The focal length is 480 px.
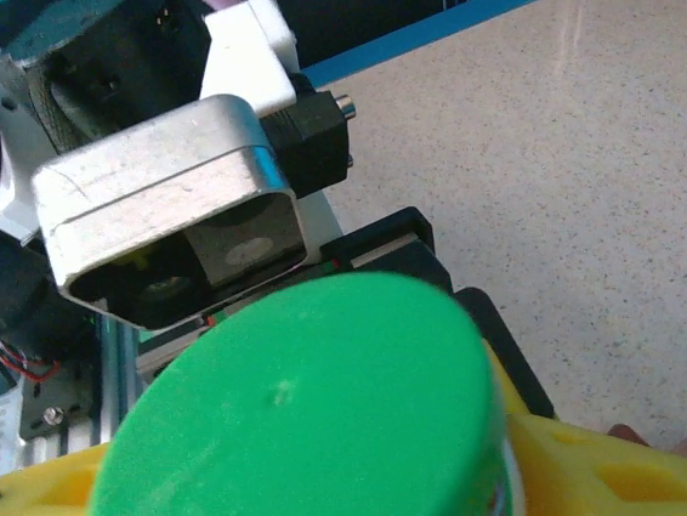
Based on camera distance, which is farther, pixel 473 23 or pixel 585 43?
pixel 473 23

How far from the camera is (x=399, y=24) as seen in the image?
2.250 feet

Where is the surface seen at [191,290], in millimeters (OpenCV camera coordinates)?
(-32, 7, 101)

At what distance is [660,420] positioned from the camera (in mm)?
309

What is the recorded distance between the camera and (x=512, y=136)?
495mm

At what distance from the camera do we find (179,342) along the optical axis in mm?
139

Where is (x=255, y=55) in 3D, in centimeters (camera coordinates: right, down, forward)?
(-1.8, -4.2, 9.8)

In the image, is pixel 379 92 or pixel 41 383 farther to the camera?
pixel 379 92

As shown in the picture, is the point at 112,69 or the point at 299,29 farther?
the point at 299,29

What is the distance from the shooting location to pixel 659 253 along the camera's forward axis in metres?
0.379

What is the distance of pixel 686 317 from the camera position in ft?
1.130

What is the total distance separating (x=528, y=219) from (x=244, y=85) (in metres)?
0.383

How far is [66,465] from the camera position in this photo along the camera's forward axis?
0.071 metres

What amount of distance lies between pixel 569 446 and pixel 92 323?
0.470 m

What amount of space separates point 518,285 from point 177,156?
0.359 m

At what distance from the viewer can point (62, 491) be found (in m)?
0.069

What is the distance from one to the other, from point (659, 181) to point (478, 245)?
0.174 metres
